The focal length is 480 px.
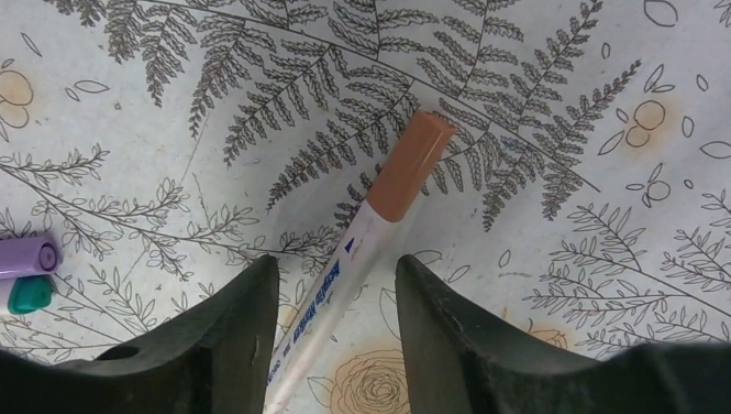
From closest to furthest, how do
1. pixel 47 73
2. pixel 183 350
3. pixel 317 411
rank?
1. pixel 183 350
2. pixel 47 73
3. pixel 317 411

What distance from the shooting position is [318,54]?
0.13 meters

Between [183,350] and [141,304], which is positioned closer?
[183,350]

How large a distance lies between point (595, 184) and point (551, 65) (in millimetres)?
39

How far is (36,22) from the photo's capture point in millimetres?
120

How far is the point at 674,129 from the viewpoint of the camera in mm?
139

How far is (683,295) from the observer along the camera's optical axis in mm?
162

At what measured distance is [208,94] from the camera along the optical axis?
0.13 metres

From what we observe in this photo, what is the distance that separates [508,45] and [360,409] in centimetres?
13.5

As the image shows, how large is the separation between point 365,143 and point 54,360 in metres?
0.14

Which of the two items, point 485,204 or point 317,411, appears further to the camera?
point 317,411

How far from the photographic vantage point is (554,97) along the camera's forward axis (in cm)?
13.4

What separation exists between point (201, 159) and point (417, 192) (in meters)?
0.06

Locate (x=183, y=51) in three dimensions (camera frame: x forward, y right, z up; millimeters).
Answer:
(125, -49, 42)

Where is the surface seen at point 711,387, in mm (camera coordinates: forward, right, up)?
(33, 23, -12)

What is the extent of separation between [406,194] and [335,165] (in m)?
0.02

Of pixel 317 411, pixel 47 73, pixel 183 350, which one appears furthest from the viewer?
pixel 317 411

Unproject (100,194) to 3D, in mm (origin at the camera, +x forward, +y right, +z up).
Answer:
(140, -81, 4)

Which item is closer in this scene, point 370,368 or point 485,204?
point 485,204

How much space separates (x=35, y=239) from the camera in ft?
0.46

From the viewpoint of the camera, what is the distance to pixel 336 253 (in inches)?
5.88

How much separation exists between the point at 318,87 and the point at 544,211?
0.255 ft

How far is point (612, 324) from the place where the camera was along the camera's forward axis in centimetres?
16.6
